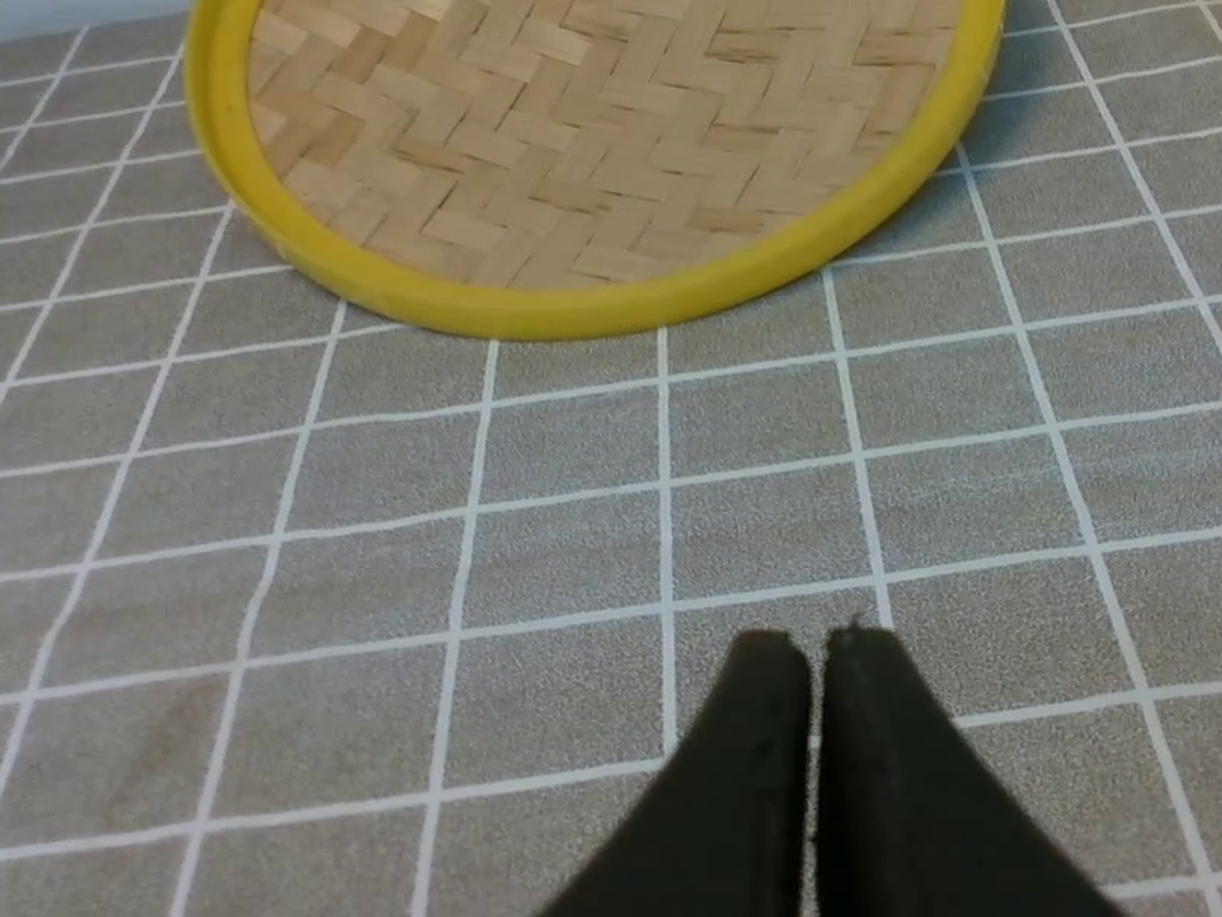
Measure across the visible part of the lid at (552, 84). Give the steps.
Physical size ≈ 25.3 cm
Edges: (186, 84), (987, 84)
Apparent size = 987 - 186 = 801 px
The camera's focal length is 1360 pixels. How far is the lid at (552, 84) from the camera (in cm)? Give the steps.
Depth = focal length · physical size / apparent size = 1360 · 25.3 / 801 = 43.0 cm
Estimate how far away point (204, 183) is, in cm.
46.5
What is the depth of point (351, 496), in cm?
34.0
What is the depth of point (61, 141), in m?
0.501
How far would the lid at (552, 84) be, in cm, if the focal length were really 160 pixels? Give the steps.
Depth = focal length · physical size / apparent size = 160 · 25.3 / 801 = 5.1 cm
